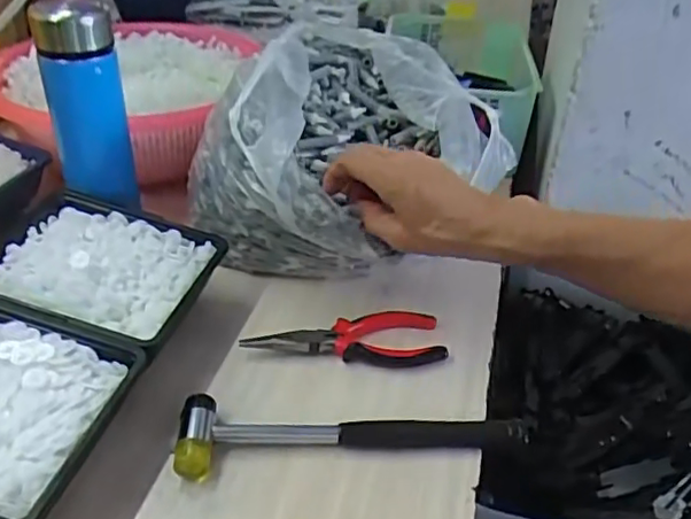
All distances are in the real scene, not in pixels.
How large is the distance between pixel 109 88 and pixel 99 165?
8.3 centimetres

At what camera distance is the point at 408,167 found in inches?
19.36

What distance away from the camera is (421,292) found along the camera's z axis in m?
0.617

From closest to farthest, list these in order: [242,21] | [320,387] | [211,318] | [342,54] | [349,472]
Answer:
[349,472], [320,387], [211,318], [342,54], [242,21]

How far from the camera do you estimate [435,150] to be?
608mm

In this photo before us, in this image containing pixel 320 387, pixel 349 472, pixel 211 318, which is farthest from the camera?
pixel 211 318

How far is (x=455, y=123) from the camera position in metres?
0.598

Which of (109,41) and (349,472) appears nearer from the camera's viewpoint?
(349,472)

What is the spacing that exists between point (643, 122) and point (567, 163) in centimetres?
8.3

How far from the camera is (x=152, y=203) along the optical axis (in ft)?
2.357

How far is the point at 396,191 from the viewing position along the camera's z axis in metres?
0.466

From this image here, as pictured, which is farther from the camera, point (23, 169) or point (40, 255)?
point (23, 169)

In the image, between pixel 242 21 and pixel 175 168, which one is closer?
pixel 175 168

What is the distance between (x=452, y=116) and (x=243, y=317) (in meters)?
0.259

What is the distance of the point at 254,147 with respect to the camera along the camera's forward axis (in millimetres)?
528

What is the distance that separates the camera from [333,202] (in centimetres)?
51.7

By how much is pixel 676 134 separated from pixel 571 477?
35.8cm

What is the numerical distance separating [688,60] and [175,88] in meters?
0.559

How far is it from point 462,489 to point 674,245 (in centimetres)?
21.5

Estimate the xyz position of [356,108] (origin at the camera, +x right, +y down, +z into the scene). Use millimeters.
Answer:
(10, -140, 615)

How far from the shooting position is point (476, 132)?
0.578 metres

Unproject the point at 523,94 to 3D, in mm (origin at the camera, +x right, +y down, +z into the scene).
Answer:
(201, -185, 748)

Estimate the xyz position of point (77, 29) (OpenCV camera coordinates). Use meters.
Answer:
(-0.215, -0.184, 0.532)
